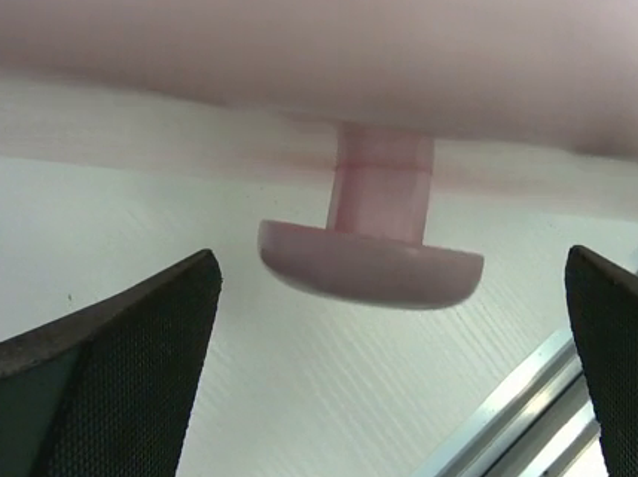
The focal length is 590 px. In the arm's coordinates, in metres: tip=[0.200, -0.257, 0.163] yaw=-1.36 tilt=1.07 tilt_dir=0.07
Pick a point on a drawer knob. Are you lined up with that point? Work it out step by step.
Drawer knob: pixel (371, 260)
Where the gripper would land if lowered straight down: (387, 260)
Gap right in the picture ≈ -0.009 m
Gap up in the picture ≈ -0.001 m
Picture right, in the arm's axes = (cos(yaw), sin(yaw)) = (cos(-1.36), sin(-1.36)) = (0.209, -0.978)
Picture up, in the arm's axes = (-sin(yaw), cos(yaw)) = (0.978, 0.209)
Move = gap right × picture right + gap up × picture up = -0.009 × (0.209, -0.978) + (-0.001) × (0.978, 0.209) = (-0.003, 0.009) m
Goal = tip + move = (0.200, -0.257) + (-0.003, 0.009) = (0.197, -0.248) m
Distance to move = √((-0.003)² + 0.009²) = 0.009 m
Lined up (within 0.02 m)? 0.009 < 0.02, so yes
